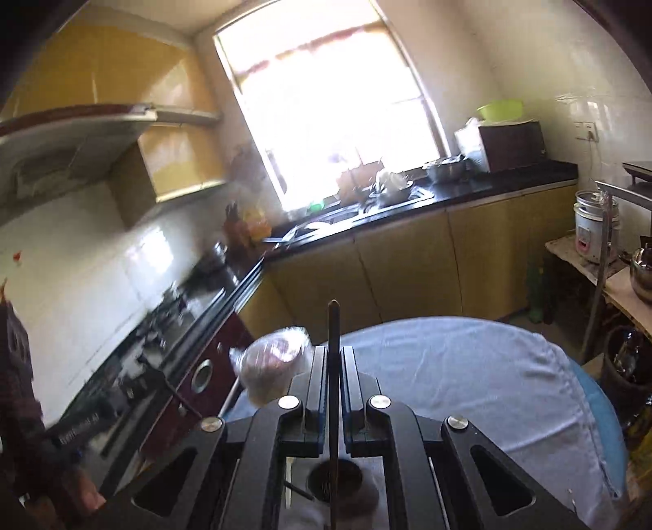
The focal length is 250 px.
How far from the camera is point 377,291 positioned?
1.16 m

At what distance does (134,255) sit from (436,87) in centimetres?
196.2

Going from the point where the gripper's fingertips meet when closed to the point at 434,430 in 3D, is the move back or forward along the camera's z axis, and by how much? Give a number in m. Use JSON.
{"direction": "back", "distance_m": 0.059}

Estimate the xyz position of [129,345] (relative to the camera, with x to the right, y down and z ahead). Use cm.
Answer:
(-88.3, 25.8, 81.5)

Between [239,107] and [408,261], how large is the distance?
146.0cm

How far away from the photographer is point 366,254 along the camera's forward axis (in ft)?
3.57

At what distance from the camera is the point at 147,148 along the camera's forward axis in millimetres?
794

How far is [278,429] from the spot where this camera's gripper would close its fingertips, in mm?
64

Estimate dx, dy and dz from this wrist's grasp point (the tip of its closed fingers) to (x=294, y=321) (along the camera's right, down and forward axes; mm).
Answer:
(-187, 142, 1169)

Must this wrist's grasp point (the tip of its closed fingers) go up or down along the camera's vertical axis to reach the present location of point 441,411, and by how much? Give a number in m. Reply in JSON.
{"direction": "down", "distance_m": 0.189}

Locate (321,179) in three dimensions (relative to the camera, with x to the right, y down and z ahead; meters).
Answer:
(-0.057, -0.713, 1.562)

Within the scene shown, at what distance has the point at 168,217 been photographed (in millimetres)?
1252

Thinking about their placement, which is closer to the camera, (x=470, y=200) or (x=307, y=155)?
(x=470, y=200)

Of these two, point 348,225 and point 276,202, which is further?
point 276,202

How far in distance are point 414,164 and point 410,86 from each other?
563 mm

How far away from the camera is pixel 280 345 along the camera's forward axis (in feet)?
1.61

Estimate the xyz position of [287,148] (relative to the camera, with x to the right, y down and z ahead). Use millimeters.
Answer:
(-282, -923, 1471)

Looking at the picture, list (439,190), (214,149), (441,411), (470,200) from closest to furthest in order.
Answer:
(441,411), (470,200), (439,190), (214,149)

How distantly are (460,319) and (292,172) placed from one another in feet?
4.69

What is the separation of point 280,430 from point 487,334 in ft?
1.85

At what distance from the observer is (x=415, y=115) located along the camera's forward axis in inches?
50.52

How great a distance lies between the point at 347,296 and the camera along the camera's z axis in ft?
3.92

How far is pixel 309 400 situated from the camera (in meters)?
0.08

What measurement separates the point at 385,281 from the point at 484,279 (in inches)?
19.85

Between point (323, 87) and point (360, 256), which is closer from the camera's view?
point (360, 256)

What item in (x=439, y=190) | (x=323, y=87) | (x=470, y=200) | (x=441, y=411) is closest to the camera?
(x=441, y=411)

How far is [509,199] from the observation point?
33.78 inches
